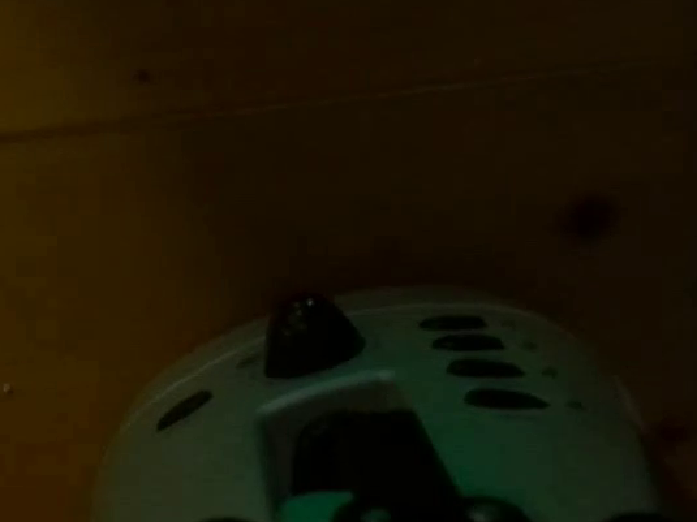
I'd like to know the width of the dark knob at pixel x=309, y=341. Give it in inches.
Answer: 0.9in
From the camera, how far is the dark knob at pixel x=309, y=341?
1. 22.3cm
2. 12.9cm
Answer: 1
